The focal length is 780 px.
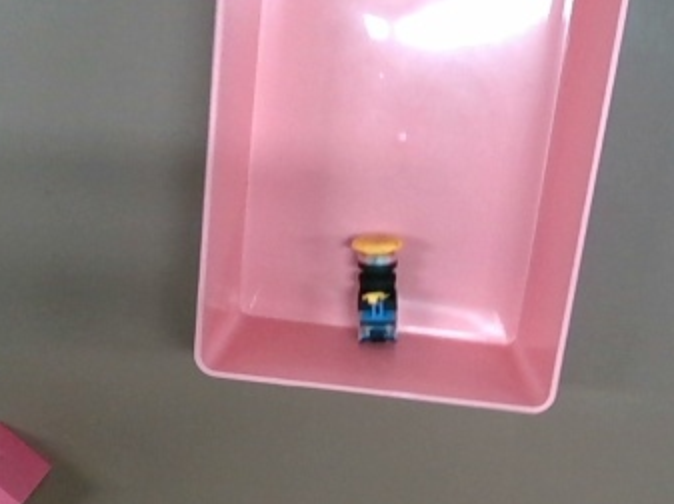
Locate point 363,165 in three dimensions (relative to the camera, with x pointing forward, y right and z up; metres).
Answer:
(0.577, 0.020, 0.065)

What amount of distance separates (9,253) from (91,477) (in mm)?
200

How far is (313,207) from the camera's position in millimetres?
588

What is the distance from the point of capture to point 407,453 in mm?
632

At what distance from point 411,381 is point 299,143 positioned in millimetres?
192

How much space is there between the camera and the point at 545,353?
535 mm

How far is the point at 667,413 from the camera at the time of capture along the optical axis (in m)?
0.608

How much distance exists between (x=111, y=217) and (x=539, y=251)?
32.5 centimetres

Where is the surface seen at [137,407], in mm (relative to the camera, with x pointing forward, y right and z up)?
(638, -163, -127)

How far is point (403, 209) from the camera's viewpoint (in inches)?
22.94

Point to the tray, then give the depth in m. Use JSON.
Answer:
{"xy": [401, 75], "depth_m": 0.558}

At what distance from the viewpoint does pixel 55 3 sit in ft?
1.850

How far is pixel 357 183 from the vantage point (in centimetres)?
58.1

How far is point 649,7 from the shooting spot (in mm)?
536

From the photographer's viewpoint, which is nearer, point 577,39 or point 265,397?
point 577,39

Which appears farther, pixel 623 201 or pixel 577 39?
pixel 623 201

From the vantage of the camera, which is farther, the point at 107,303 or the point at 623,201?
the point at 107,303

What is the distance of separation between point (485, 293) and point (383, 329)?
0.086 metres
